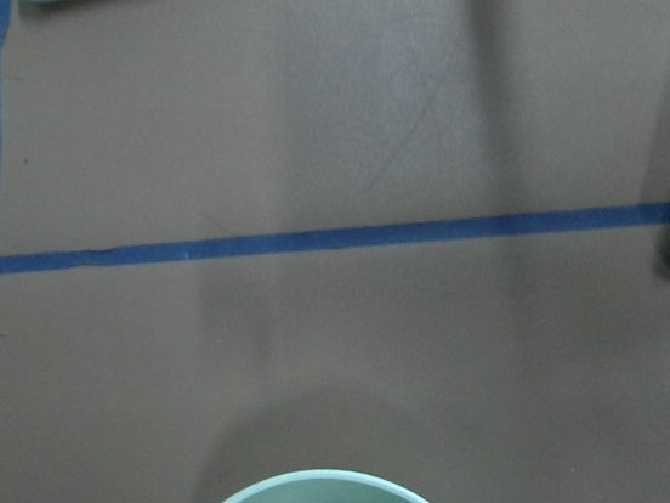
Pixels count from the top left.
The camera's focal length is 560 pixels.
Query: What is the depth value of the point at (17, 299)?
Result: Roughly 11.7 in.
Query: Is the point at (24, 261) less than 30 in away from where the picture was taken? Return a boolean.
Result: True
Query: Which object has the greater depth, the point at (437, 384) or the point at (183, 62)?
Result: That would be the point at (183, 62).
Query: Quick one: how much further out is the point at (191, 46) than the point at (446, 342)?
Result: 1.8 in.
Query: Estimate how far from the lens the point at (660, 299) is.
Result: 9.9 in from the camera.
Query: Measure the point at (17, 299) to the point at (446, 342), straight line.
Result: Looks like 8.9 in.
